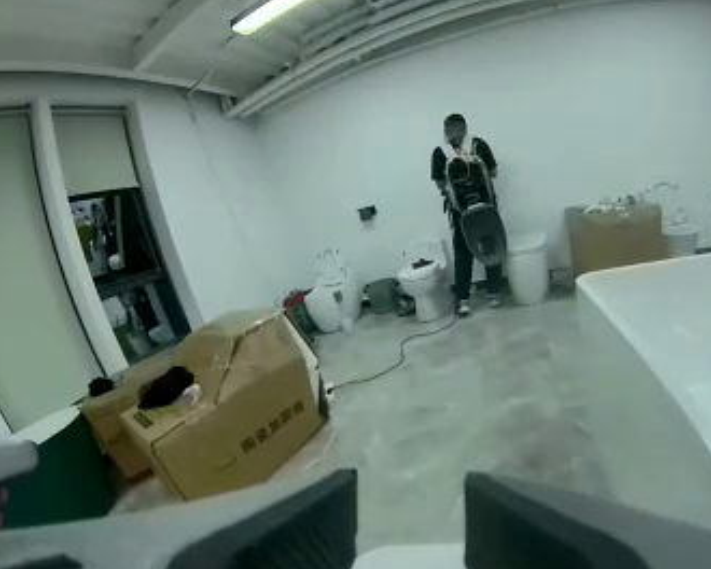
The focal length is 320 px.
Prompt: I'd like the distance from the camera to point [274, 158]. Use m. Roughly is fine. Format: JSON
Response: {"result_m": 3.8}

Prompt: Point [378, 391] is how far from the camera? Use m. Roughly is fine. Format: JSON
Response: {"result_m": 1.8}

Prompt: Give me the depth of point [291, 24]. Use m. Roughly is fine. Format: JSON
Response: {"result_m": 2.6}

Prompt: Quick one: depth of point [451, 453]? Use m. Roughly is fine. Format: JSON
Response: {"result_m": 1.1}

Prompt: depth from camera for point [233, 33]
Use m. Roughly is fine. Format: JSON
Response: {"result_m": 2.5}

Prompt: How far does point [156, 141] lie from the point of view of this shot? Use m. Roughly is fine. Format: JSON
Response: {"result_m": 2.6}

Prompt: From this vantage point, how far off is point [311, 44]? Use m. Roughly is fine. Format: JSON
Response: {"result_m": 2.8}

